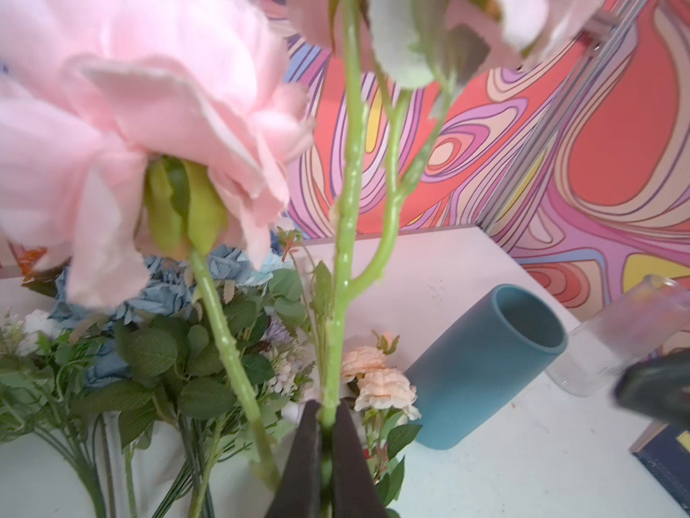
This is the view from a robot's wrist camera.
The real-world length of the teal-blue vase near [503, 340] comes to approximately 18.1 cm.
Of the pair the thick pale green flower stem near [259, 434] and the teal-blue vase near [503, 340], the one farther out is the teal-blue vase.
